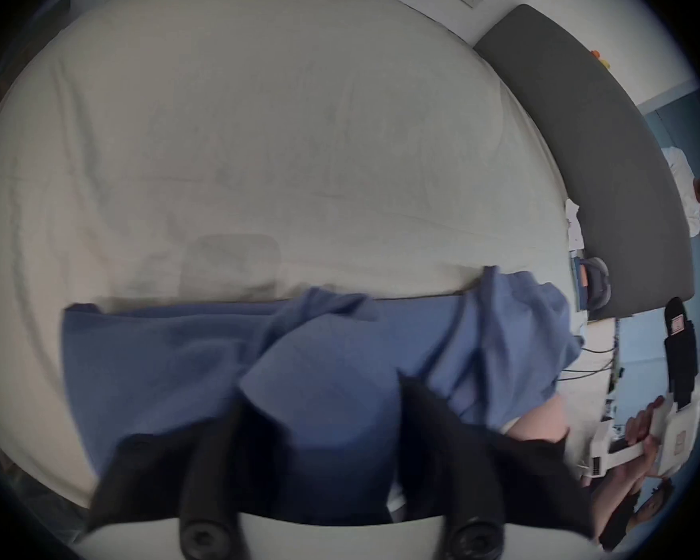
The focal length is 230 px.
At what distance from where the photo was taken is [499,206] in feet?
0.72

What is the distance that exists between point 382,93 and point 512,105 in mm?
712

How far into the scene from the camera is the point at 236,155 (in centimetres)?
10.9

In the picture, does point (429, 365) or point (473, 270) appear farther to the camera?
point (473, 270)

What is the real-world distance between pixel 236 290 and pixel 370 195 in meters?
0.10

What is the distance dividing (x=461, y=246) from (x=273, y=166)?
0.510 ft

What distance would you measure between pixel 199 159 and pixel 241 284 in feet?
0.26

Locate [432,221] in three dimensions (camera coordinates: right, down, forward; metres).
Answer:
(0.063, -0.045, 0.163)

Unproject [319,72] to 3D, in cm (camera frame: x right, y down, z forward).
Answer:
(-2.7, -18.9, 14.7)

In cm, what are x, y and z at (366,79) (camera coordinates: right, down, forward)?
(1.8, -20.2, 16.9)

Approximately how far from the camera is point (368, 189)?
5.63 inches

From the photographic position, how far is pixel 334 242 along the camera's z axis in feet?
0.42

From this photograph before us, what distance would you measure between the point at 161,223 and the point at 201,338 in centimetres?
6.3

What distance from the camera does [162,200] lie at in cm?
8.9

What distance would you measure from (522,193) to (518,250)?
12.3 centimetres

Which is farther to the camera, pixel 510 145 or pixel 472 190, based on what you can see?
pixel 510 145

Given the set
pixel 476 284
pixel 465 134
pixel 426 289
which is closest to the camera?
pixel 426 289

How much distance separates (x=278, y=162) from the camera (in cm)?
12.0

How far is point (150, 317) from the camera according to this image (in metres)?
0.08

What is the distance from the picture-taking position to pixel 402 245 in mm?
147

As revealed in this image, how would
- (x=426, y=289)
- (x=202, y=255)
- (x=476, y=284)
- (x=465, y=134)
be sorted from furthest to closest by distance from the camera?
(x=465, y=134)
(x=476, y=284)
(x=426, y=289)
(x=202, y=255)

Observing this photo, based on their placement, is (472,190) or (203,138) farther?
(472,190)

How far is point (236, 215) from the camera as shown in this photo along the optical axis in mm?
106
